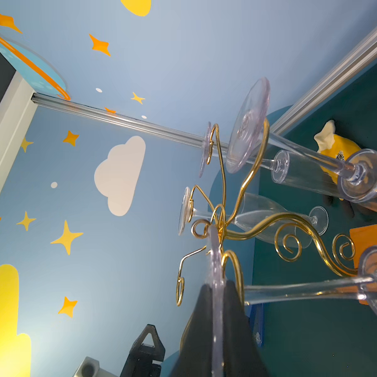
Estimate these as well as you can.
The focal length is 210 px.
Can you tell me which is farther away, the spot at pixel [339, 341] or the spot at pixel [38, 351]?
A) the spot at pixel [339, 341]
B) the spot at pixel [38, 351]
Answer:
B)
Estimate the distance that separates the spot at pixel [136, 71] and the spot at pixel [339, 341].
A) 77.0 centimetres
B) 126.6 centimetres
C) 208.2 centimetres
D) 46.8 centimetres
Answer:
A)
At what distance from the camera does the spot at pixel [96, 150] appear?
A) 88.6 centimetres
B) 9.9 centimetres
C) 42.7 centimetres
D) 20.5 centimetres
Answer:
A)
